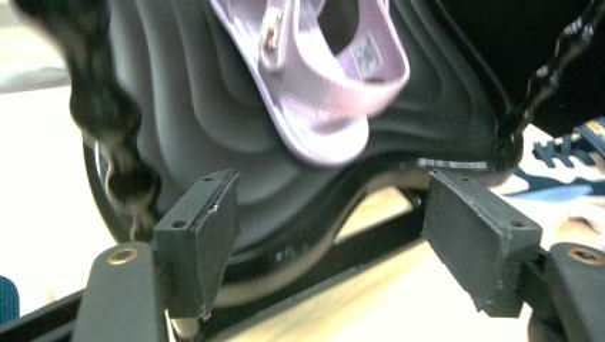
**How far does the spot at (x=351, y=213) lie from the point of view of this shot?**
about 0.165m

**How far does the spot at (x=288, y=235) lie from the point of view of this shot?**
about 0.142m

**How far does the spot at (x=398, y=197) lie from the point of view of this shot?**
about 0.310m

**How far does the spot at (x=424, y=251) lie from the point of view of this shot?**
about 0.272m

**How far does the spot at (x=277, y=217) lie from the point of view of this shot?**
about 0.151m

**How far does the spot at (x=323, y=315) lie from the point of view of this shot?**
about 0.222m

